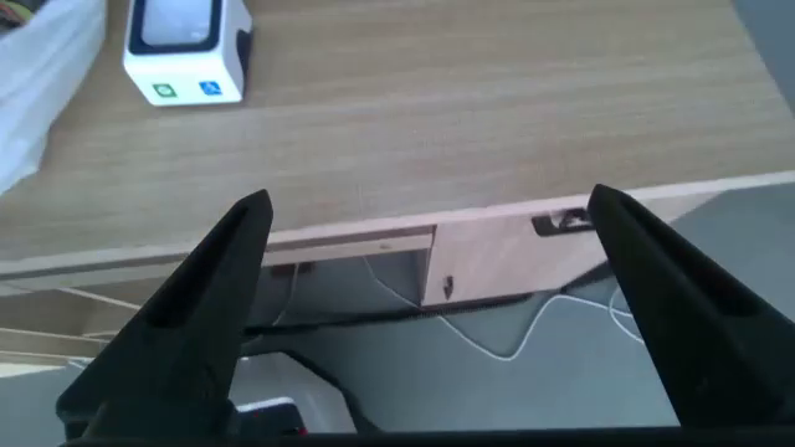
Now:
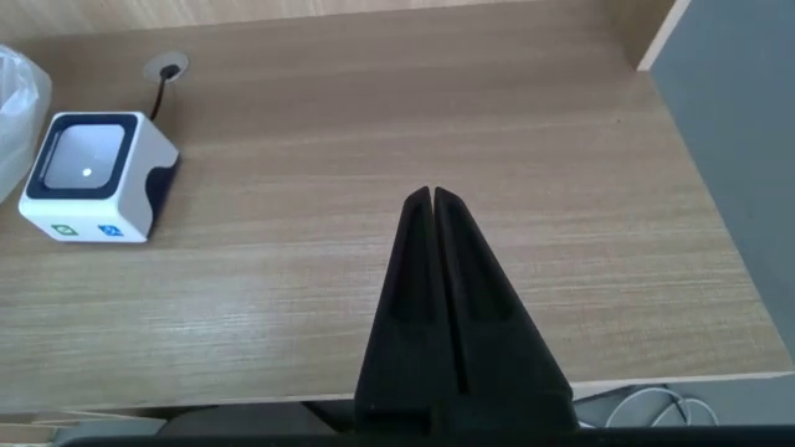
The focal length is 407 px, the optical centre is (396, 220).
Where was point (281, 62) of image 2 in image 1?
out of view
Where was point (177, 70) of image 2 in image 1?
out of view
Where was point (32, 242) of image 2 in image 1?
[126, 110]
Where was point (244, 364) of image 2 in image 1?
[356, 196]
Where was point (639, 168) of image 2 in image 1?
[686, 16]
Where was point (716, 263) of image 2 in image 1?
[757, 93]
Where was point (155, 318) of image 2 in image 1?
[265, 165]
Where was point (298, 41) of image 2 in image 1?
out of view
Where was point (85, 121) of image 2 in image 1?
out of view
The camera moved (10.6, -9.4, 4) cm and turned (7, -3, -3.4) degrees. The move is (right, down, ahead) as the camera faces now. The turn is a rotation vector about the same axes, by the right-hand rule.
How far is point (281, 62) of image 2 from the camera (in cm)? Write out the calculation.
Same point in image 1: out of view, so can't triangulate
Estimated depth ≈ 48.0 cm
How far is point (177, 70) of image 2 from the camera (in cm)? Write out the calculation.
Same point in image 1: out of view, so can't triangulate
Estimated depth ≈ 48.4 cm
